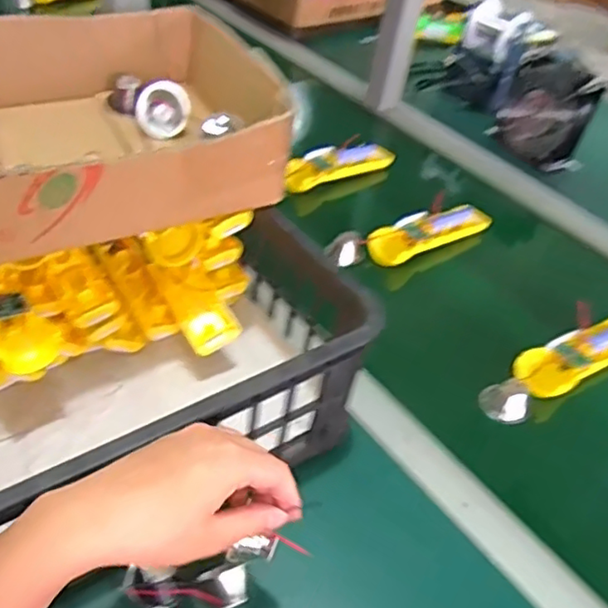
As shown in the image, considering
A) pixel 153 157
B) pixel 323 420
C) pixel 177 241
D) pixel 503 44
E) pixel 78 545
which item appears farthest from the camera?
pixel 503 44

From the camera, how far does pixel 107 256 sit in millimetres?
565

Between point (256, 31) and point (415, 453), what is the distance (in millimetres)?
966

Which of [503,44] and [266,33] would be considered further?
[266,33]

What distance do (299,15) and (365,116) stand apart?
1.006ft

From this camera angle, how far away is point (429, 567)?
1.489ft

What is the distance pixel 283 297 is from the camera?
21.98 inches

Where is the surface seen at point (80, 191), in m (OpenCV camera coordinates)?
(-0.157, -0.076, 0.418)

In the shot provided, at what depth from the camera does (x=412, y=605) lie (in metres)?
0.430

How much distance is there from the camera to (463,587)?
444 millimetres

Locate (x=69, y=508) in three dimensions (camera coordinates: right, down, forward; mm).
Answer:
(-119, 103, 281)

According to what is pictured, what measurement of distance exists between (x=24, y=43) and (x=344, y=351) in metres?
0.383

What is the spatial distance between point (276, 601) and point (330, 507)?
0.091m

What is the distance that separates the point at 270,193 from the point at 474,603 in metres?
0.362

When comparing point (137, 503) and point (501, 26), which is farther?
point (501, 26)

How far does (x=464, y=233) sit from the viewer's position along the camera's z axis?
2.552ft

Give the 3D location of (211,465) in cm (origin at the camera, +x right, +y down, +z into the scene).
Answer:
(-4.9, 8.5, 30.2)

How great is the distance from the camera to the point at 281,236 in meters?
0.524

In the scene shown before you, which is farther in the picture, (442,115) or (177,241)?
(442,115)

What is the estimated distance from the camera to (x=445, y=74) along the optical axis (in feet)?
3.511

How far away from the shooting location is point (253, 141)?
1.592 ft

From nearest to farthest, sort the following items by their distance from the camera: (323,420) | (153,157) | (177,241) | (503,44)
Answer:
(153,157)
(323,420)
(177,241)
(503,44)

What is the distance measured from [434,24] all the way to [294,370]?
1022 mm
